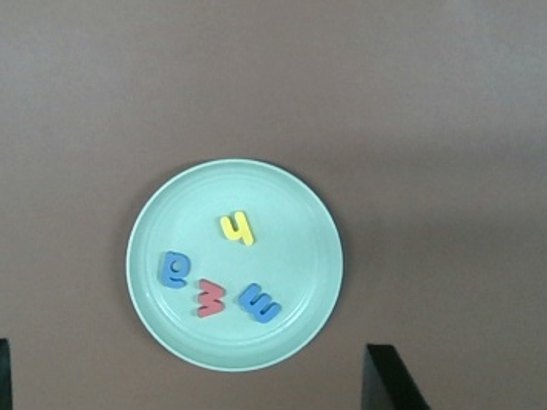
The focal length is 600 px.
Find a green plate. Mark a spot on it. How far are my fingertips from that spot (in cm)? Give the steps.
Where the fingertips would meet: at (188, 374), depth ~ 16.4 cm
Green plate: at (291, 265), depth ~ 57.5 cm
Ahead = object depth - fingertip depth = 57.5 - 16.4 = 41.1 cm
Right of the fingertips ~ 7.3 cm
Down from the fingertips ~ 5.1 cm
Total distance = sqrt(ahead**2 + right**2 + down**2) = sqrt(41.1**2 + 7.3**2 + 5.1**2) = 42.1 cm
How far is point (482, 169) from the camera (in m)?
0.58
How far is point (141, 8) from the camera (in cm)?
56.1
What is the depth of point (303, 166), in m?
0.57
